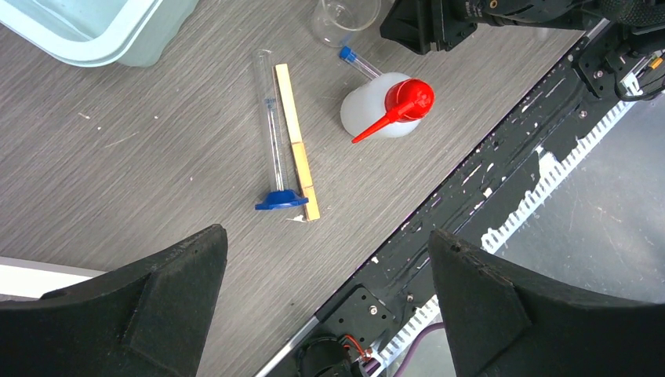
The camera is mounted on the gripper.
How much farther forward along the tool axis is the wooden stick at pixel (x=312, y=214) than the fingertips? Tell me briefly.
About 146 mm along the axis.
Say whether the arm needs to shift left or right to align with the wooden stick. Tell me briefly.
I'd say left.
